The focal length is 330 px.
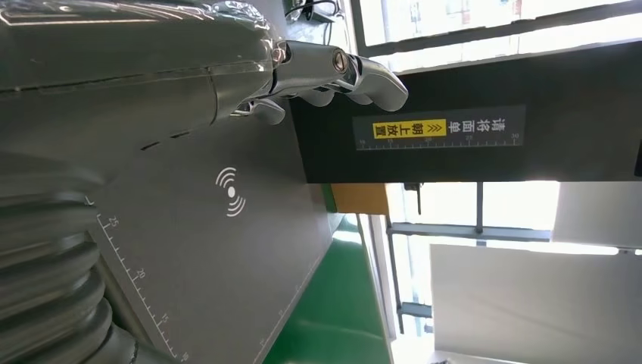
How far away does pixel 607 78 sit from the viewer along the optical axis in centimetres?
26.3

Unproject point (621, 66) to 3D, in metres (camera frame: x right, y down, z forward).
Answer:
(0.238, -0.094, 0.257)

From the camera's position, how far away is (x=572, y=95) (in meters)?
0.276

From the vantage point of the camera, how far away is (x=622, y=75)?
259mm

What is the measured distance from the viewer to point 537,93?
285 mm

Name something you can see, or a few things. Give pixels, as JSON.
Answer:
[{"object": "dark scanner plate", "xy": [219, 250]}]

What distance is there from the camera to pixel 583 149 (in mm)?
290

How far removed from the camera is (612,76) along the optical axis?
0.857ft

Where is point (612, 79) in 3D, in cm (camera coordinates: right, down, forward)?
(23.6, -8.5, 26.2)

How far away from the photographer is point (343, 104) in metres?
0.359

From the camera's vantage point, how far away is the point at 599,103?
272 mm
